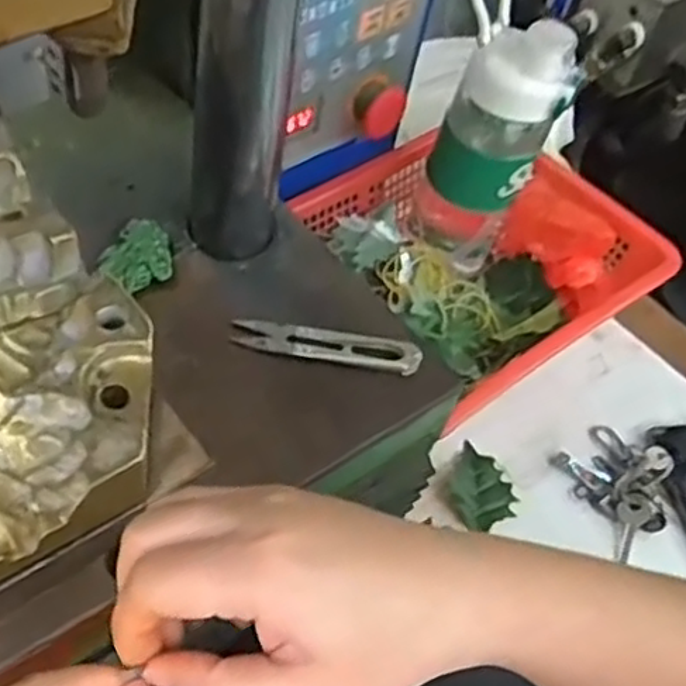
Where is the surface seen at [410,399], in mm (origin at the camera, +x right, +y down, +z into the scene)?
(36, 33, 484)

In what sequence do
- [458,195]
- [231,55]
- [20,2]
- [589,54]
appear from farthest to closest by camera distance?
[589,54] → [458,195] → [231,55] → [20,2]

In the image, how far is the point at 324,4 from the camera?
23.20 inches

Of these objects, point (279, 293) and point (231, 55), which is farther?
point (279, 293)

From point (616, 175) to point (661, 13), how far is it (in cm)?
44.5

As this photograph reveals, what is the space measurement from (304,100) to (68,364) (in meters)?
0.339

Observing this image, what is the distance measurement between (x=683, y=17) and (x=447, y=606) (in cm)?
101.1

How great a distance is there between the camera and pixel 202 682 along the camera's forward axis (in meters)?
0.245

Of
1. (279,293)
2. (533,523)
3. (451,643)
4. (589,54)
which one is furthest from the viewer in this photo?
(589,54)

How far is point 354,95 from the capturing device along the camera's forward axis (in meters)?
0.680

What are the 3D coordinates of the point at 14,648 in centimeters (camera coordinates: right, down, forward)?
(-14.4, 13.4, 34.7)

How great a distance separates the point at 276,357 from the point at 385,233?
0.270 metres

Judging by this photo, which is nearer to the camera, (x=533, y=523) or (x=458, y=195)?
(x=533, y=523)

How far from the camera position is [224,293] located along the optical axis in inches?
19.80

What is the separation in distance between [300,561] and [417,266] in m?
0.486

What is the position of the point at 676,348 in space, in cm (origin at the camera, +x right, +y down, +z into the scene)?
(37.9, 1.3, 104.6)

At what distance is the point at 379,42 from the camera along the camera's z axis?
0.662 metres

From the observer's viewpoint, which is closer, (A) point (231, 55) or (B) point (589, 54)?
(A) point (231, 55)

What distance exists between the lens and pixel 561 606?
270mm

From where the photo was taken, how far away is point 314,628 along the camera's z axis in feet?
0.769

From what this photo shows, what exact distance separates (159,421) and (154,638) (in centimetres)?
15.1

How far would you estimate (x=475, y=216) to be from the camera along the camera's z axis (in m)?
0.749

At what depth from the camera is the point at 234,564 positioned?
23.5 cm
